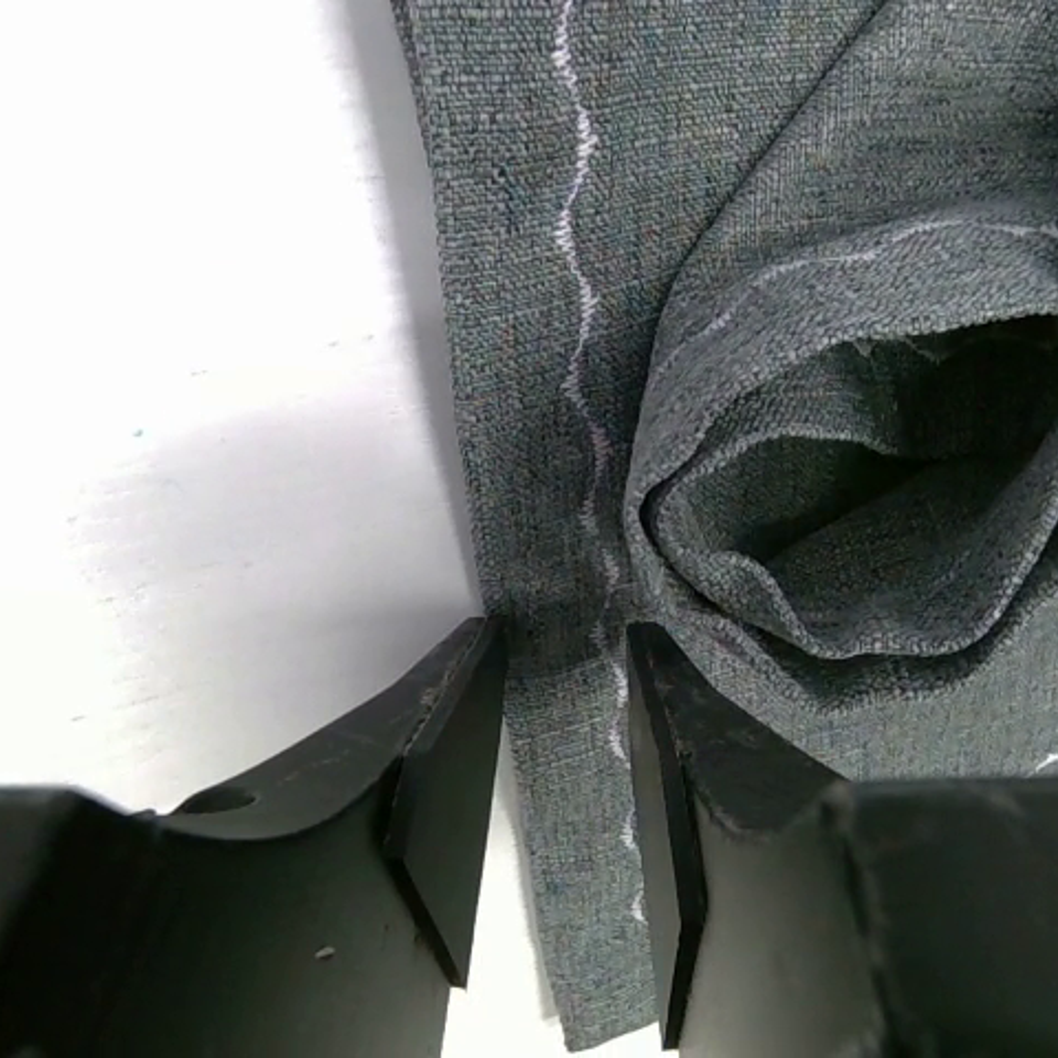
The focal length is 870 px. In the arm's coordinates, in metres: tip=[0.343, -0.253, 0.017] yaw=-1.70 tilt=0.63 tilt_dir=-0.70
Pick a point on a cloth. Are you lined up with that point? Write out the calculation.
Cloth: pixel (869, 320)
Going straight down, the gripper lands at: (560, 635)
Offset right in the image ≈ 0.035 m
Offset up in the image ≈ 0.054 m
Image right, in the arm's axes = (cos(yaw), sin(yaw)) = (cos(-1.70), sin(-1.70)) = (-0.129, -0.992)
Image up, in the arm's axes = (-sin(yaw), cos(yaw)) = (0.992, -0.129)
Move = offset right × image right + offset up × image up = 0.035 × (-0.129, -0.992) + 0.054 × (0.992, -0.129) = (0.049, -0.042) m
Target = tip + move = (0.343, -0.253) + (0.049, -0.042) = (0.392, -0.295) m
Distance to move = √(0.049² + (-0.042)²) = 0.065 m
Lined up (within 0.02 m)? 0.065 ≥ 0.02, so no
